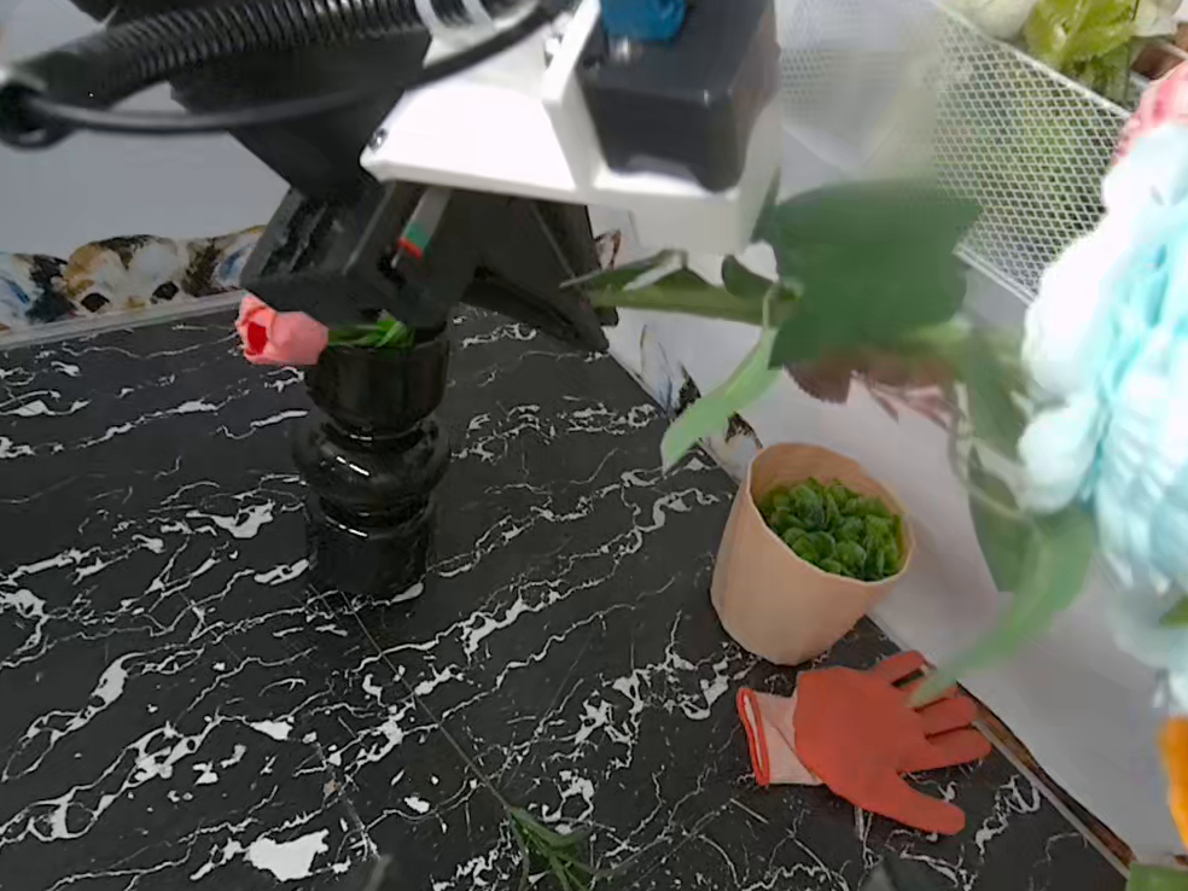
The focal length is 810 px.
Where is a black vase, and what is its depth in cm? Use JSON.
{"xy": [372, 444], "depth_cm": 48.1}
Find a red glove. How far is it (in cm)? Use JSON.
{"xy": [863, 737], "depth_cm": 59.7}
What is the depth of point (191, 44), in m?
0.16
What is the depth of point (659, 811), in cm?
53.4
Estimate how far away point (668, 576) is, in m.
0.68
